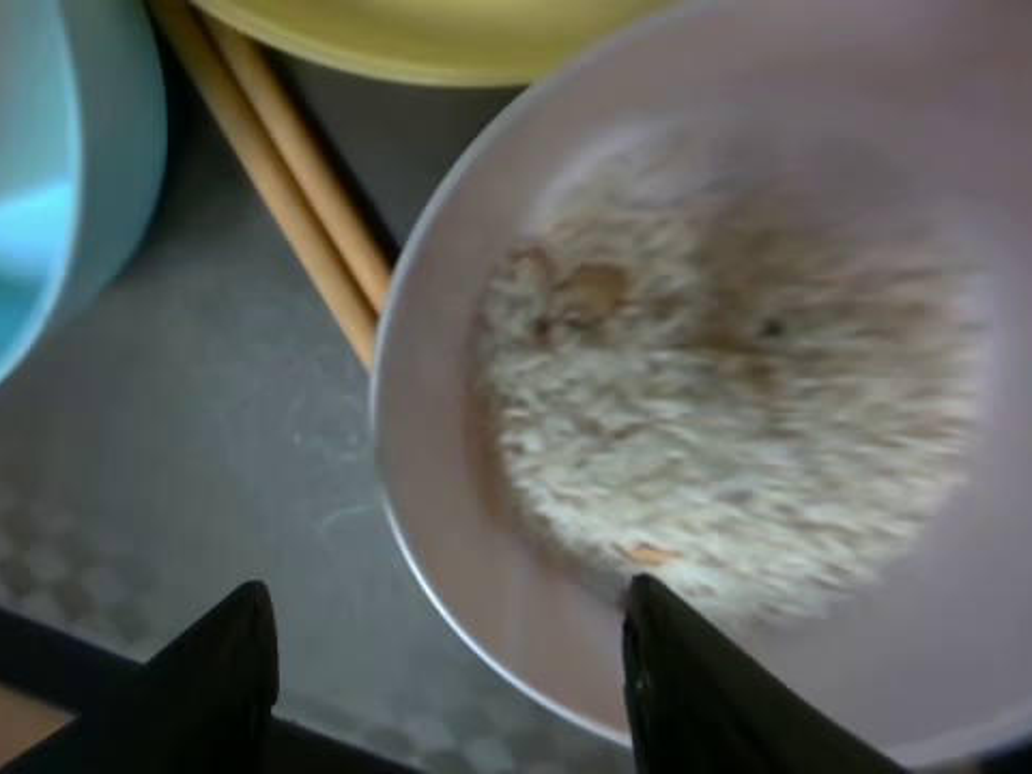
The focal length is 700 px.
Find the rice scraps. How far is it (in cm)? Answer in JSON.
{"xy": [734, 398], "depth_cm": 14.6}
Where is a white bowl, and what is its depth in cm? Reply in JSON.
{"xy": [441, 517], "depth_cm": 15.1}
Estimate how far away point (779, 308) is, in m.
0.139
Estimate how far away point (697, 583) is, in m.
0.160
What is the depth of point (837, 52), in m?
0.122
